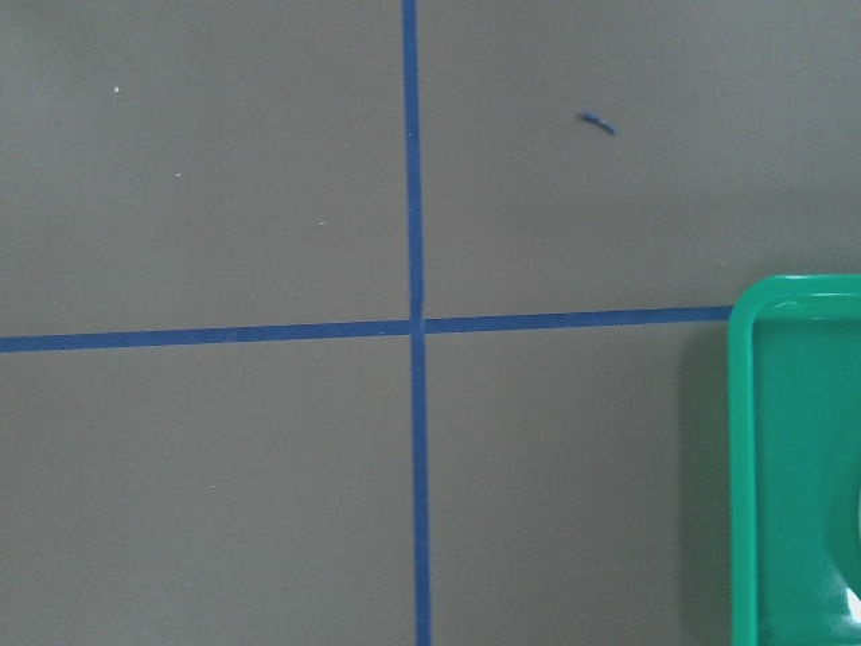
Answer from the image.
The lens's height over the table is 42.1cm.
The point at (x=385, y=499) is 0.0cm above the table.
